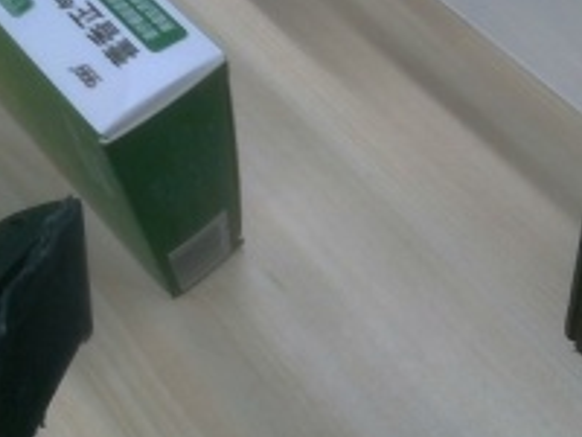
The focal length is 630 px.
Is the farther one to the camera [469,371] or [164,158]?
[469,371]

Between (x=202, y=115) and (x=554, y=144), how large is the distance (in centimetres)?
14.6

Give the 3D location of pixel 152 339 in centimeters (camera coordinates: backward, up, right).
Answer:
(-18.1, -3.4, -4.0)

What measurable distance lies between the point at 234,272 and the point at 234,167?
0.055m

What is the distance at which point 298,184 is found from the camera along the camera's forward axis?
20.4 cm

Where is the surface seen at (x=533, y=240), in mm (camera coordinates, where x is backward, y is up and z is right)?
(-202, -7, 76)

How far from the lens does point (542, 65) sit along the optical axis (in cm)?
22.8

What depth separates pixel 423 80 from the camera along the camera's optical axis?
22.4cm

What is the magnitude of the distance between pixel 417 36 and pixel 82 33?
0.151 m

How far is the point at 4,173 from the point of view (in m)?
0.200

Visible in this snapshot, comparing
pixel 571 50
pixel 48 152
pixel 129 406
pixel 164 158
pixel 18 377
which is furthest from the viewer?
pixel 571 50

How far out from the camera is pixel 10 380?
7.1cm

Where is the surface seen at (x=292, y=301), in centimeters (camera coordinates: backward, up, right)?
(-18.8, -2.4, 0.0)

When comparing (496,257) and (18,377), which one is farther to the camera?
(496,257)

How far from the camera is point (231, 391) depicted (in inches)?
6.96

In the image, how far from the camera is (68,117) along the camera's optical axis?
0.116 m

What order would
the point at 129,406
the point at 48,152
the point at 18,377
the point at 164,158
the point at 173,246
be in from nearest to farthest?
the point at 18,377 → the point at 164,158 → the point at 173,246 → the point at 129,406 → the point at 48,152

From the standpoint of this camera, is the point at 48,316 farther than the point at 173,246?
No

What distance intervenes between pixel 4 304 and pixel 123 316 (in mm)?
117

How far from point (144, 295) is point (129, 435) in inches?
1.52

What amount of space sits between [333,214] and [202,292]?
0.048 meters

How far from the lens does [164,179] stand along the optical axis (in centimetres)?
12.5

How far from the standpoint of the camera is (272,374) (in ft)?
0.589
